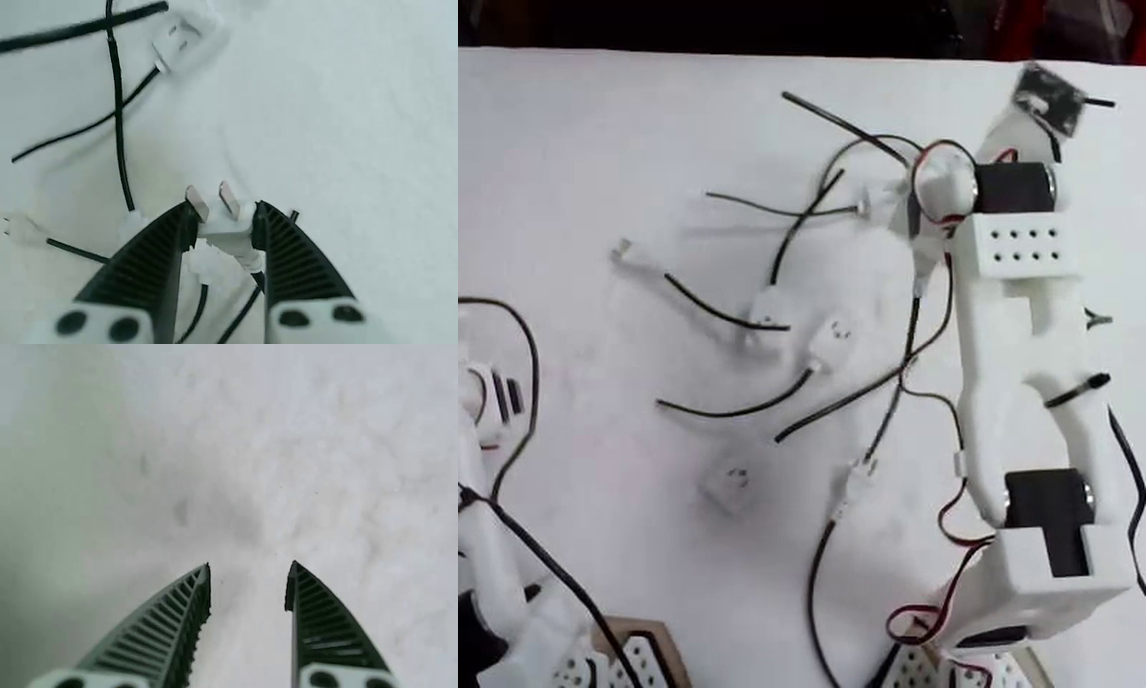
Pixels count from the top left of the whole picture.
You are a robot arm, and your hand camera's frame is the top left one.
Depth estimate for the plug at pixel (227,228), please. 5.0 inches
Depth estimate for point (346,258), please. 8.7 inches
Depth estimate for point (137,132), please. 9.9 inches
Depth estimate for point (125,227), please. 9.7 inches
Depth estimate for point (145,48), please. 9.5 inches
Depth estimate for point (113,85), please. 9.9 inches
